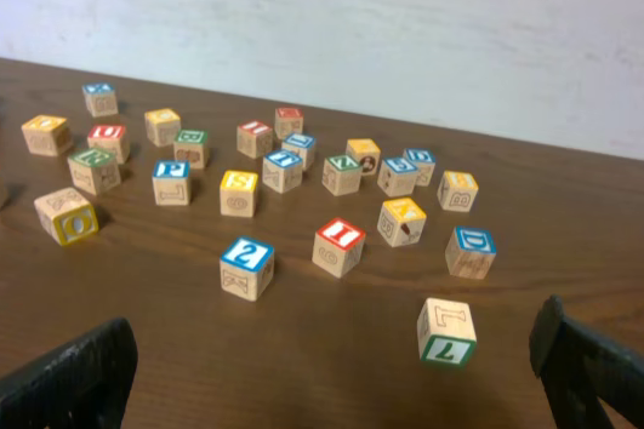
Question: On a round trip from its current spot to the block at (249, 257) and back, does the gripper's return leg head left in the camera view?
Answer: No

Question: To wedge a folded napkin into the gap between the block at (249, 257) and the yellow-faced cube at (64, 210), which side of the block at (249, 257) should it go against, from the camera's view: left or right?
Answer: Left

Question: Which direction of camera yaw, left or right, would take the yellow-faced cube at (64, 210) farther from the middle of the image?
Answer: Right

